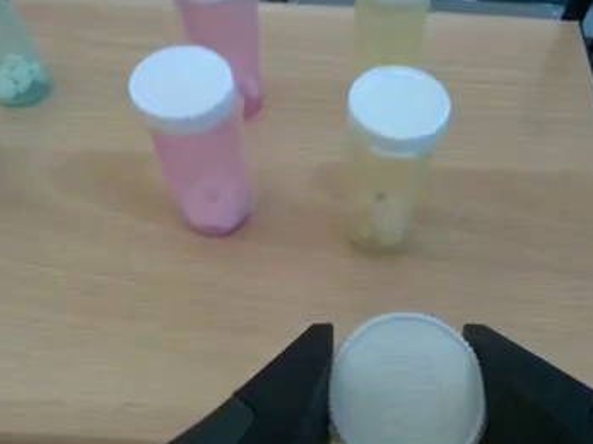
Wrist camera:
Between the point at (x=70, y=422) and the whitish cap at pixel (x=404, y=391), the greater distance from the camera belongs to the point at (x=70, y=422).
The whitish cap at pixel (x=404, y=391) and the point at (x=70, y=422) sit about twelve centimetres from each other.
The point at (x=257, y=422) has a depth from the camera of seven centimetres.
